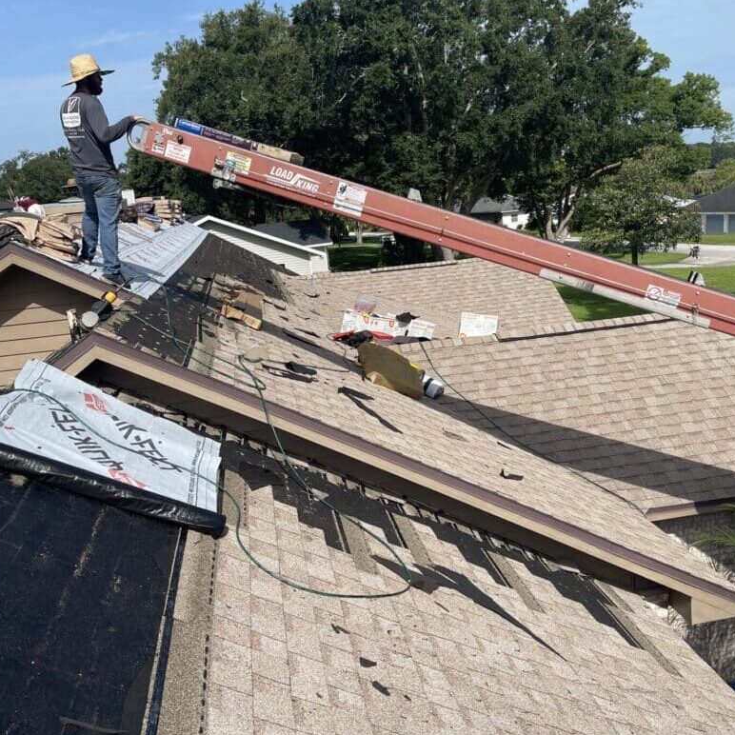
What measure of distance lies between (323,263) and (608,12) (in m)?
21.5

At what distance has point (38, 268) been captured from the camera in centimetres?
741

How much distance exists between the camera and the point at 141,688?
363 cm

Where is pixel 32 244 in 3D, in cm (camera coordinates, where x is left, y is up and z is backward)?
(346, 127, -792)

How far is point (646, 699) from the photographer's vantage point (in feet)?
18.8

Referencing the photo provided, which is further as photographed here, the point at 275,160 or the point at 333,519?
the point at 275,160

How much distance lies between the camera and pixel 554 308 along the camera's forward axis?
19.2 metres

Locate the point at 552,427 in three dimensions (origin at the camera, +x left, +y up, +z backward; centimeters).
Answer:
(-301, -97, -1243)

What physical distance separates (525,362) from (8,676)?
11.3m

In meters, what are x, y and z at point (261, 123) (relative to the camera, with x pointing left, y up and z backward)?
(6.07, 13.95, -43.79)

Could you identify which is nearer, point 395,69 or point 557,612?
point 557,612

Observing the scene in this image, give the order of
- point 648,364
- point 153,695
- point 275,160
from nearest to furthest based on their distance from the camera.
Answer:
point 153,695, point 275,160, point 648,364

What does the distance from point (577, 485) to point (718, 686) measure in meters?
4.22

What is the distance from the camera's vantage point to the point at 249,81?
47.4 m

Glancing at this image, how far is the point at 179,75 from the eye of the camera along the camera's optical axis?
5880 centimetres

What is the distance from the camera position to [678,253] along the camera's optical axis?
193 ft

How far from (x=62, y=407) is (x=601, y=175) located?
50189 millimetres

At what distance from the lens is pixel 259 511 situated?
19.7ft

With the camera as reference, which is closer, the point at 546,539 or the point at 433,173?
the point at 546,539

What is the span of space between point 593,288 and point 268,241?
2838 centimetres

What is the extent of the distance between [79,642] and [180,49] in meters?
73.9

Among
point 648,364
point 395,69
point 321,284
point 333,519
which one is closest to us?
point 333,519

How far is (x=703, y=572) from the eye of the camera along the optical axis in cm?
853
